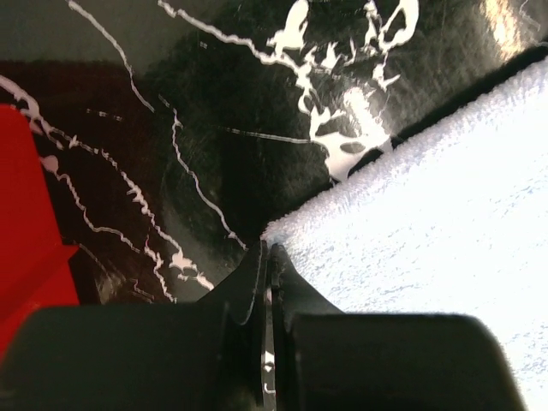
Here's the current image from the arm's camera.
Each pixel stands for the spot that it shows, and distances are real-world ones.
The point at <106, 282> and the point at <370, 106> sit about 14.6 centimeters from each other.
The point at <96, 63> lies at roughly 12.4 centimeters from the camera.
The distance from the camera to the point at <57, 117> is 13.2 centimeters.
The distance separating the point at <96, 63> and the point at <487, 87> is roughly 14.8 centimeters.
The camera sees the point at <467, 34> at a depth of 11.9 centimeters.
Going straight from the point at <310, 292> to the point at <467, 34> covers 10.8 centimeters.
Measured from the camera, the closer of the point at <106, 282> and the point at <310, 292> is the point at <310, 292>.
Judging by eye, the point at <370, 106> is 12.9 centimeters from the camera.
